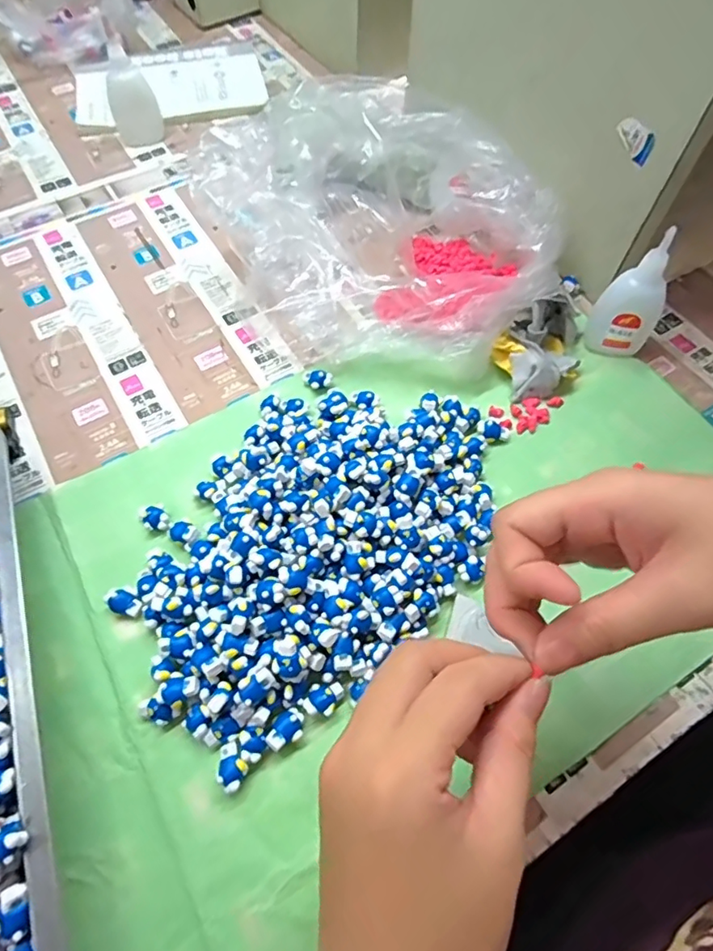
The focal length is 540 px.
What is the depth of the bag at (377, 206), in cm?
40.9
